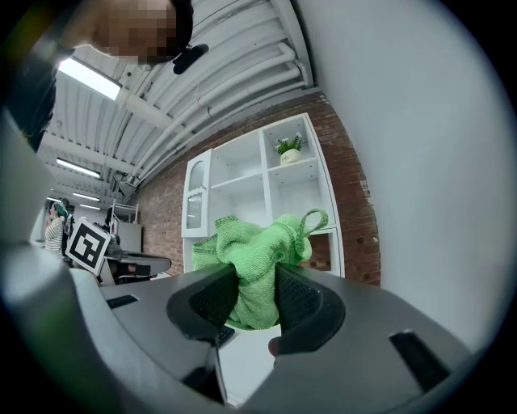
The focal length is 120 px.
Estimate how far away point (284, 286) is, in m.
0.086
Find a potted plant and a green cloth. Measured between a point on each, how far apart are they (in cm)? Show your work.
Potted plant: pixel (289, 149), depth ~ 62.0 cm
Green cloth: pixel (254, 249), depth ~ 9.6 cm
Difference in the image plane ~ 37.8 cm
Depth difference = 62.0 - 9.6 = 52.4 cm
Total distance = sqrt(difference in the image plane**2 + depth difference**2) = sqrt(37.8**2 + 52.4**2) = 64.6 cm
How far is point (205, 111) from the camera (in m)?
1.109
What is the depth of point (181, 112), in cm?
129.0
